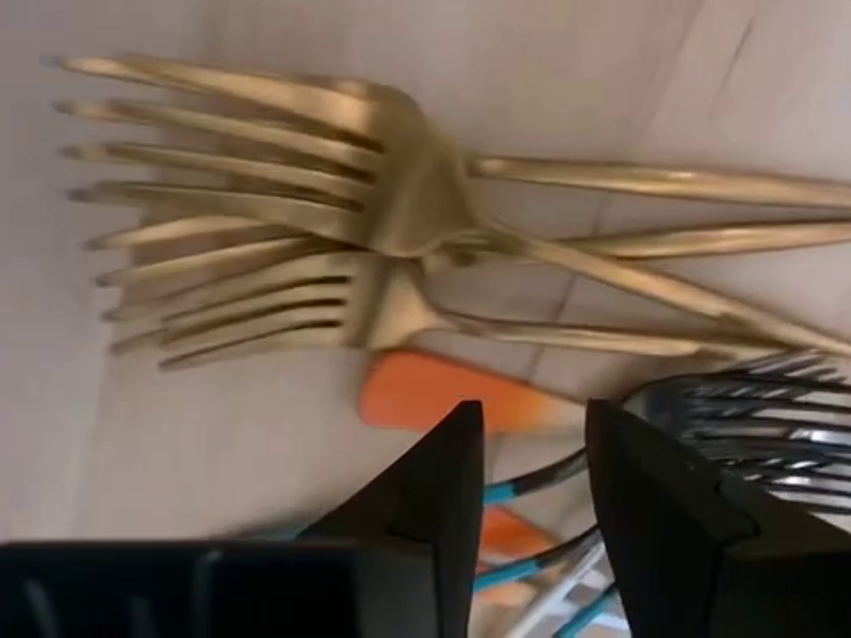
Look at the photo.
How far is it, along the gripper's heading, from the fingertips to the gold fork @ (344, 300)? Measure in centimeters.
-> 1.9 cm.
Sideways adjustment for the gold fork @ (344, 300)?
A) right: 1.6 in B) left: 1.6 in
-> B)
